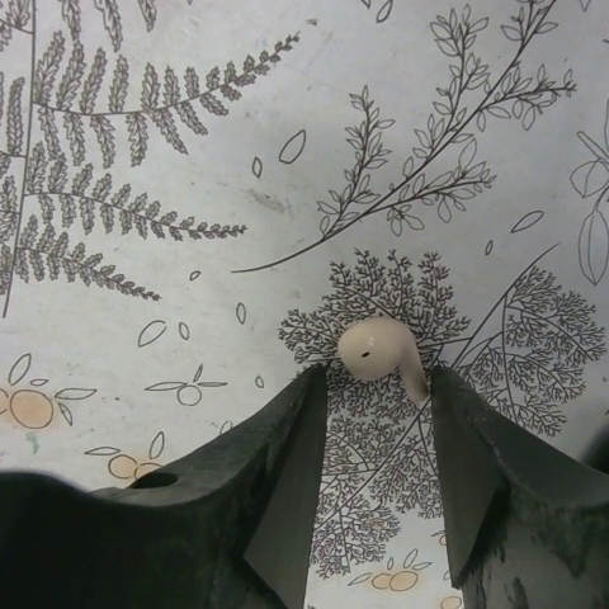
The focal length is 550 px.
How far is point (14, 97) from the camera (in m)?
0.11
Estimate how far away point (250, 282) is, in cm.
13.6
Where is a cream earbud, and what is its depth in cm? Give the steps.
Position in the image: (377, 343)
Edge pixels: (342, 336), (421, 366)
Apparent span = sqrt((421 - 342)**2 + (366 - 336)**2) = 85 px
Physical span ~ 2.4 cm
Distance from the camera = focal length * physical span / apparent span = 550 * 2.4 / 85 = 15.5 cm
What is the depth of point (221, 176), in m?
0.12
